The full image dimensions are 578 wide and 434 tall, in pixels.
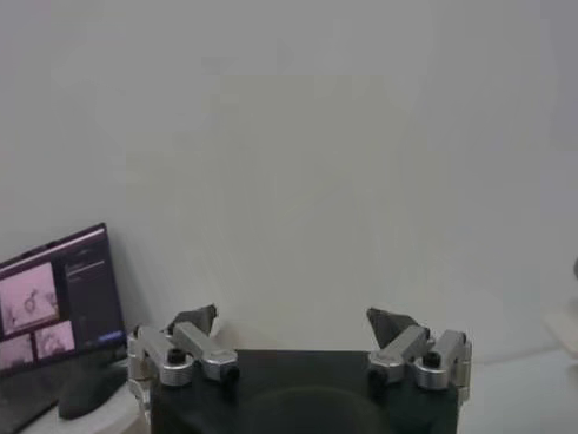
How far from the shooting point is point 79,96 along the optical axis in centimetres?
77.2

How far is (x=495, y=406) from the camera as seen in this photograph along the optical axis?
0.550 meters

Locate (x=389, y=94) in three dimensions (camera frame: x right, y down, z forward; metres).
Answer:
(0.165, -0.201, 0.644)

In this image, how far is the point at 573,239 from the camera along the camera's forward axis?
0.606 m

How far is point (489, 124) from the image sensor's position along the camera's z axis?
0.617m

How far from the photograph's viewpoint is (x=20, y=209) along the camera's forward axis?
0.829 metres

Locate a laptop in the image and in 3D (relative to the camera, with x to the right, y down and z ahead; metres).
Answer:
(53, 307), at (-0.491, 0.187, 0.787)

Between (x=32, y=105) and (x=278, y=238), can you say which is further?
(x=32, y=105)

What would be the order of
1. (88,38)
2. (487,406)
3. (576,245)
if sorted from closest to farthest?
(487,406), (576,245), (88,38)

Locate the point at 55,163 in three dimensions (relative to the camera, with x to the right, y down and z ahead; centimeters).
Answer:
(-49.2, -11.3, 79.8)

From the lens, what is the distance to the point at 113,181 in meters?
0.771

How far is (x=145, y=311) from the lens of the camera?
77.9 cm

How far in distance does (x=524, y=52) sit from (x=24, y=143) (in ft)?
3.145

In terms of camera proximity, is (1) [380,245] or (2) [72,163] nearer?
(1) [380,245]

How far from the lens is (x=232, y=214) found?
2.367 feet

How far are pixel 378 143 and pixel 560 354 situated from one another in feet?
1.424

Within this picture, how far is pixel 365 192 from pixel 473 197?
0.172 metres

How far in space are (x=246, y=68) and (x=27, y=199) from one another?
55.8 centimetres
